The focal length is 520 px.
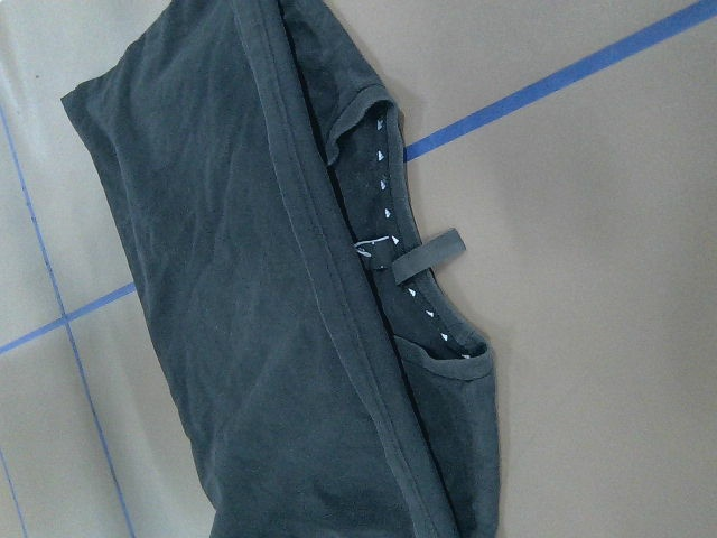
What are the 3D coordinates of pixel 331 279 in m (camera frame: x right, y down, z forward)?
(-0.021, 0.009, 0.380)

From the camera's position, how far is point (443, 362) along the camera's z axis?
35.9cm

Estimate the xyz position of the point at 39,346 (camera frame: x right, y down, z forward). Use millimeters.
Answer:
(-458, 114, 740)

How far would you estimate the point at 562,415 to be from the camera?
320mm

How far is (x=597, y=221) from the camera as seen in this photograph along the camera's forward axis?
293 mm

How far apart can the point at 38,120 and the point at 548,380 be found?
656mm

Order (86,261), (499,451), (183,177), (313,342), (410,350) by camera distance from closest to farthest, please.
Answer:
(499,451)
(410,350)
(313,342)
(183,177)
(86,261)

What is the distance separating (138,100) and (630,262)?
46.5 centimetres

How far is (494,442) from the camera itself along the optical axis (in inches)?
13.60

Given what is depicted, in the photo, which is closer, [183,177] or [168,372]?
[183,177]

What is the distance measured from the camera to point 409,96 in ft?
1.14

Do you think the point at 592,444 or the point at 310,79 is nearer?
the point at 592,444

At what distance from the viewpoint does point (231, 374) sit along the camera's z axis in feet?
1.62

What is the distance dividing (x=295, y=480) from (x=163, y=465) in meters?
0.22

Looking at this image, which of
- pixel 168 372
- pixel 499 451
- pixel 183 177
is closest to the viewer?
pixel 499 451

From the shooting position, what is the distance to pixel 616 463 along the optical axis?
30.6cm

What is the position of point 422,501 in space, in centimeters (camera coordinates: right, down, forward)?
(4.6, 17.1, 37.9)

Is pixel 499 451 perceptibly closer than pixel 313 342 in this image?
Yes

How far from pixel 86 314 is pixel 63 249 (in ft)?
0.29

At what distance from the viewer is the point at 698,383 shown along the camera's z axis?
0.28 meters

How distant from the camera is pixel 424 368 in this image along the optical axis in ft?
1.21

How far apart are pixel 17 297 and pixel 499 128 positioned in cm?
74.3

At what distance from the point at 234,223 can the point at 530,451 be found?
0.30 m
